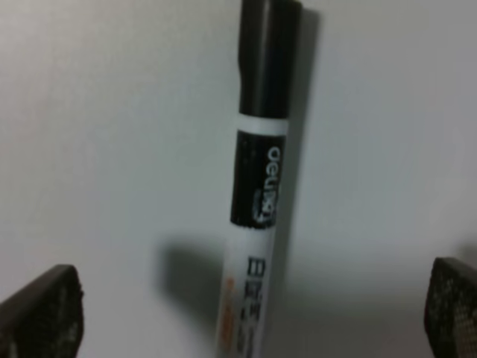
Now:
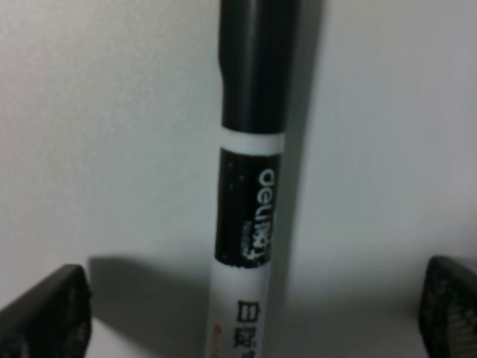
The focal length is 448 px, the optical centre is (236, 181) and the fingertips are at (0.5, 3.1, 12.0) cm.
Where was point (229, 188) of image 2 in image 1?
[244, 162]
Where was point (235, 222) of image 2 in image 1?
[248, 190]
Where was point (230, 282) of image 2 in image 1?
[242, 240]
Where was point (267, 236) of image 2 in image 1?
[273, 203]
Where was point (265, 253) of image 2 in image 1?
[271, 218]
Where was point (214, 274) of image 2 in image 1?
[229, 235]
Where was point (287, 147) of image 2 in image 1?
[290, 133]
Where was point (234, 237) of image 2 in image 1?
[247, 203]
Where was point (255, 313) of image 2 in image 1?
[262, 270]
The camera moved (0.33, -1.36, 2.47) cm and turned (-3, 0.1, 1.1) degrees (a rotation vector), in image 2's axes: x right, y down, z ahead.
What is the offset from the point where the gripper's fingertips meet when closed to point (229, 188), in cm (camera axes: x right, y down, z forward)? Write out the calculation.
Match in image 1: (244, 162)
Lens distortion: small
Without the rotation = (244, 162) rotated by (3, -0.1, -1.1) degrees = (243, 138)
Shift in y = 138 - 188 = -50 px
Pixels from centre = 138 - 181 = -43 px
Depth = (focal length * move down - pixels from centre * move ahead) / shift = (448 * (-1.36) - (-43) * 2.47) / (-50) = (-609.28 - (-106.21)) / (-50) = -503.07 / (-50) = 10.1 cm
Right of the camera = (x - centre x) * depth / focal length = (229 - 236) * 10.1 / 448 = -0.2 cm
Down from the camera = (y - centre y) * depth / focal length = (188 - 181) * 10.1 / 448 = 0.2 cm
Offset = (right, down, depth) - fingertips = (-0.2, 0.2, 10.1) - (0.5, 3.1, 12.0) = (-0.7, -2.9, -1.9) cm
Between the fingers? no
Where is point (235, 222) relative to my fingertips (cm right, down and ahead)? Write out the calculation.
Match in image 1: (248, 190)
Lens distortion: small
Without the rotation = (248, 190) rotated by (3, -0.1, -1.1) degrees = (247, 166)
Shift in y = 166 - 222 = -56 px
Pixels from centre = 166 - 181 = -15 px
Depth = (focal length * move down - pixels from centre * move ahead) / shift = (448 * (-1.36) - (-15) * 2.47) / (-56) = (-609.28 - (-37.05)) / (-56) = -572.23 / (-56) = 10.2 cm
Right of the camera = (x - centre x) * depth / focal length = (235 - 236) * 10.2 / 448 = 0.0 cm
Down from the camera = (y - centre y) * depth / focal length = (222 - 181) * 10.2 / 448 = 0.9 cm
Offset = (right, down, depth) - fingertips = (0.0, 0.9, 10.2) - (0.5, 3.1, 12.0) = (-0.5, -2.2, -1.8) cm
Between the fingers? no
